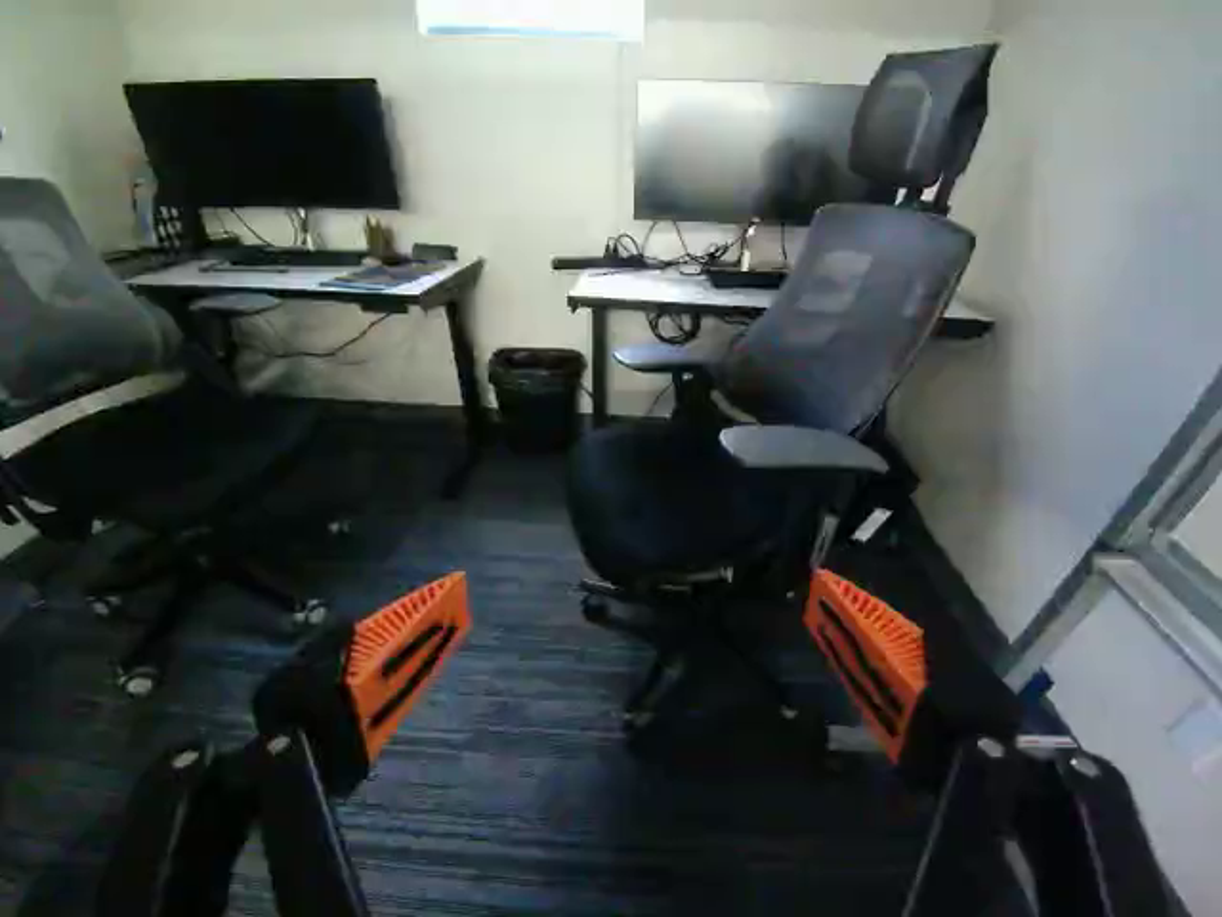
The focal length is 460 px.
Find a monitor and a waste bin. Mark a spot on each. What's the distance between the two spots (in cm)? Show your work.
Monitor: pixel (226, 142), depth ≈ 141.3 cm
Waste bin: pixel (537, 381), depth ≈ 179.9 cm
Gap in the image plane ≈ 115.0 cm
Depth gap = 179.9 - 141.3 = 38.6 cm
Straight-line distance = √(gap in the image plane² + depth gap²) = √(115.0² + 38.6²) = 121.3 cm
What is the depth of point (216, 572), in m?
1.247
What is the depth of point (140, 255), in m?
1.594
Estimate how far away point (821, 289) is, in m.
0.862
